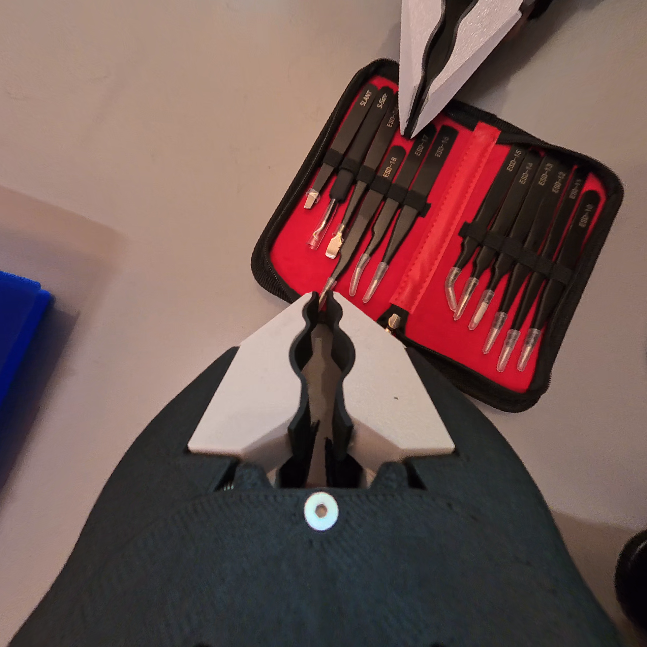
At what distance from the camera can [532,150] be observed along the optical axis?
0.173 m

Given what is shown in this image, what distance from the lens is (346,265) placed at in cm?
16.5

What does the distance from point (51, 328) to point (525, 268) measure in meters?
0.294

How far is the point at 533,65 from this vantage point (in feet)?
0.608

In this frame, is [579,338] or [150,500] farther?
[579,338]

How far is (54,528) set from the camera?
15.8 cm

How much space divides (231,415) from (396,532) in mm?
46

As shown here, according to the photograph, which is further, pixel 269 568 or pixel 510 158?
pixel 510 158

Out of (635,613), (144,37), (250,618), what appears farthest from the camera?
(144,37)

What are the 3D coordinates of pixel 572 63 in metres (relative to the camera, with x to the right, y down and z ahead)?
(0.170, -0.178, 0.185)

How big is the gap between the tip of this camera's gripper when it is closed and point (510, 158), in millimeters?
149

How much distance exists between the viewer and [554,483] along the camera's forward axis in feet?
0.531

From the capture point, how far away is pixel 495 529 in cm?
5.0

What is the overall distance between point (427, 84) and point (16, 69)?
0.896 ft

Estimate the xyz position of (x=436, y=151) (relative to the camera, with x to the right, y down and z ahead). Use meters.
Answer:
(0.072, -0.109, 0.172)

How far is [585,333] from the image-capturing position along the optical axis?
17.0cm

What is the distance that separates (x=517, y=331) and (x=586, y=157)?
11.9 cm

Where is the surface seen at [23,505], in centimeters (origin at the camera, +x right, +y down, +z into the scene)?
(-17.6, 10.7, 15.9)

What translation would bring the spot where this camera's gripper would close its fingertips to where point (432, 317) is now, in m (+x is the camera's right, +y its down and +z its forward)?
(0.066, 0.012, 0.012)

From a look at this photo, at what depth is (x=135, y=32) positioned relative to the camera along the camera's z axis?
0.613 ft

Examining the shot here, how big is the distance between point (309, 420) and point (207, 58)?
0.247 meters

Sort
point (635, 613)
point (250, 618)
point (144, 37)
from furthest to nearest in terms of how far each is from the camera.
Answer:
point (144, 37) > point (635, 613) > point (250, 618)

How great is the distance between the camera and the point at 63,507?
15.9 centimetres

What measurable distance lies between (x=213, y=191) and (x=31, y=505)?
0.715ft

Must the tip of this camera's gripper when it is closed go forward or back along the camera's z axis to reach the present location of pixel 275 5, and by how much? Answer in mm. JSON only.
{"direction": "forward", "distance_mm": 37}

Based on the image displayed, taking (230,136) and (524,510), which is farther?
(230,136)

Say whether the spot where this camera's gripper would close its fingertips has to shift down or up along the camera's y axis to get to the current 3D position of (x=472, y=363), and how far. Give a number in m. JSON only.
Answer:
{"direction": "down", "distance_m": 0.039}
